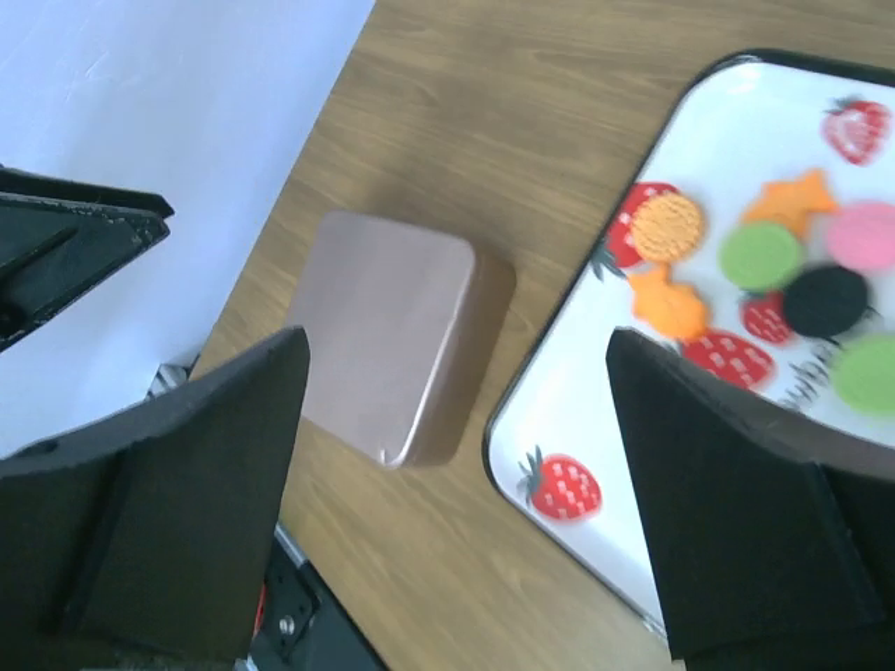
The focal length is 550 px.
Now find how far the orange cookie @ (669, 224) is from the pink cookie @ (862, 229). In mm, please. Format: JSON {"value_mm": 116}
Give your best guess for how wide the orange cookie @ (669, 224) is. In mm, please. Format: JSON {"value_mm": 51}
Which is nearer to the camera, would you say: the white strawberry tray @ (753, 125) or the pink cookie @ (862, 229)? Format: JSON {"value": "pink cookie"}
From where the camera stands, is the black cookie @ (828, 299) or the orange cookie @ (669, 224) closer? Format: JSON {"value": "black cookie"}
